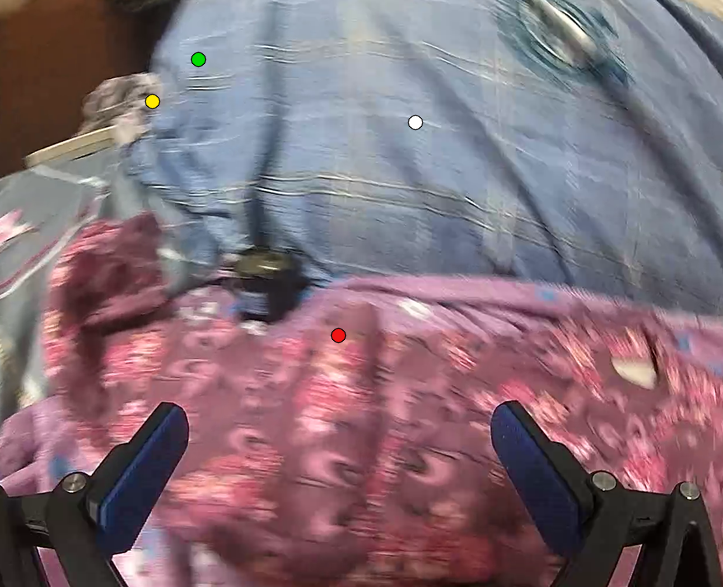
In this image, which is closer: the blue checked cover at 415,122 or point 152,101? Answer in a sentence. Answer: The blue checked cover at 415,122 is closer to the camera.
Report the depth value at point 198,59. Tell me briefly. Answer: 30.1 cm, roughly.
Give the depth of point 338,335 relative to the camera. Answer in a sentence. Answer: It's 28.9 cm away.
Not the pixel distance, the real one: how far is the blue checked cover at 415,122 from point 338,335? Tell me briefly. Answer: About 18.9 cm, straight-line.
